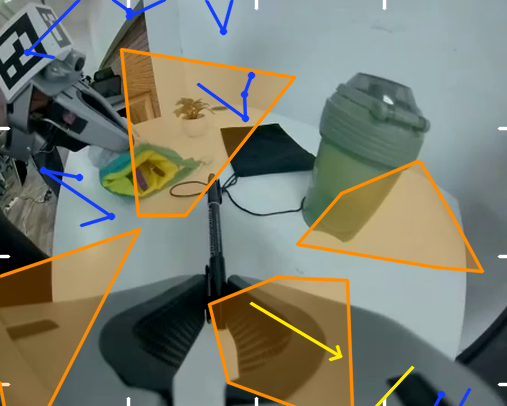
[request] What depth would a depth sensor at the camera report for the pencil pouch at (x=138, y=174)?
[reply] 19.0 centimetres
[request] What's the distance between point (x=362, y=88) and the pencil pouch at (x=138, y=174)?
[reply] 25.4 centimetres
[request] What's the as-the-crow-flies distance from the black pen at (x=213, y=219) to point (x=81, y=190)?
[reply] 26.7 centimetres
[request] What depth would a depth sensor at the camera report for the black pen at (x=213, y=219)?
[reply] 14.1 centimetres
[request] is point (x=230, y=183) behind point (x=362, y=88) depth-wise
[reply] yes
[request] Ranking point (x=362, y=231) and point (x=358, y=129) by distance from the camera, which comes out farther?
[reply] point (x=362, y=231)
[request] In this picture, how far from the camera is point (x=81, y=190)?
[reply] 20.3 centimetres
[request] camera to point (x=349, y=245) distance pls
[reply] 18.3 centimetres
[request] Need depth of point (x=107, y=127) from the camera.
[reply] 13.0 centimetres
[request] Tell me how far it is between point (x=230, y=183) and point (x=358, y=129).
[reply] 17.4 centimetres
